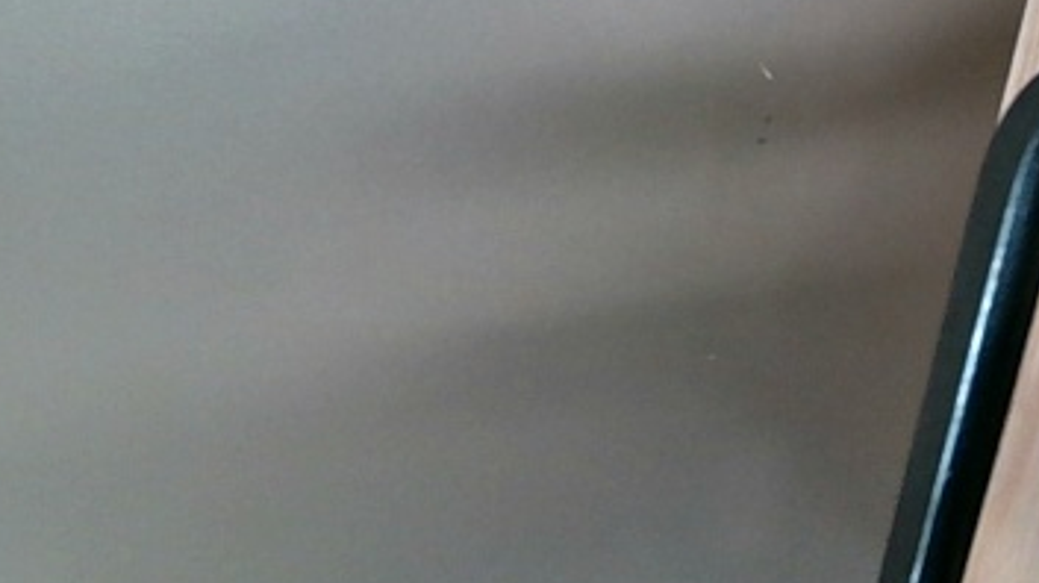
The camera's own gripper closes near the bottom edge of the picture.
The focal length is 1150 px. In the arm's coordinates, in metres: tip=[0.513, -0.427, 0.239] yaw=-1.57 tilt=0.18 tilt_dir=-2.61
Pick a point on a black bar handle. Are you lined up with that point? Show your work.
Black bar handle: pixel (972, 404)
Spot straight below the gripper: (561, 148)
Offset right in the picture: about 0.049 m
Offset up in the picture: about 0.033 m (measured in the arm's xy plane; from this camera angle, the point appears below the landing spot)
Picture right, in the arm's axes = (cos(yaw), sin(yaw)) = (cos(-1.57), sin(-1.57)) = (0.001, -1.000)
Picture up, in the arm's axes = (-sin(yaw), cos(yaw)) = (1.000, 0.001)
Move = offset right * picture right + offset up * picture up = 0.049 * (0.001, -1.000) + 0.033 * (1.000, 0.001) = (0.033, -0.049) m
New position = tip + move = (0.513, -0.427) + (0.033, -0.049) = (0.546, -0.476) m
Distance to move = sqrt(0.033^2 + (-0.049)^2) = 0.059 m
Lined up (within 0.02 m)? 0.059 >= 0.02, so no
